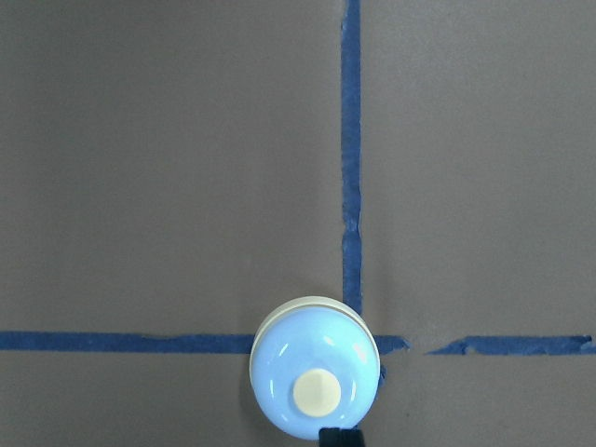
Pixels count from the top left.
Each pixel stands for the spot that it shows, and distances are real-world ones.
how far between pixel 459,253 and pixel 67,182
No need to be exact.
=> 206 mm
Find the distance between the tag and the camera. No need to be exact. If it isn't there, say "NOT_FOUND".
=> NOT_FOUND
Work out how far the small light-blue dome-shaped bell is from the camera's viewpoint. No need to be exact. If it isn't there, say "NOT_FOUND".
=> About 180 mm from the camera.
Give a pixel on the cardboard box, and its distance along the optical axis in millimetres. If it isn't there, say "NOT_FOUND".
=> NOT_FOUND
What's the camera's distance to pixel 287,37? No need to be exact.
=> Estimated at 222 mm.
